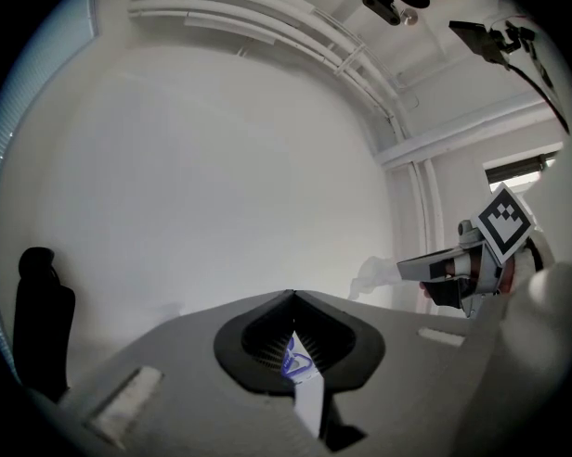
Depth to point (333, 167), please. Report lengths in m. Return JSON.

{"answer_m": 0.943}

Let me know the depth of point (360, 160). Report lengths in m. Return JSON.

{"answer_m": 1.161}

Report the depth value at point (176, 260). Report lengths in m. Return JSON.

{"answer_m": 0.464}

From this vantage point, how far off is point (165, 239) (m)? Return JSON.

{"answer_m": 0.450}

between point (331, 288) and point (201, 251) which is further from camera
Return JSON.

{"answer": "point (331, 288)"}

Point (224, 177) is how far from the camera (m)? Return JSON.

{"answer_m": 0.581}

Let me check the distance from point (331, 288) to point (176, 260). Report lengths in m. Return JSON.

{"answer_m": 0.815}

